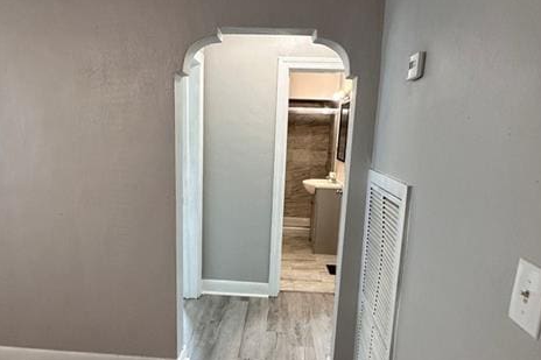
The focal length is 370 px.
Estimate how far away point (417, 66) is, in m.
1.313
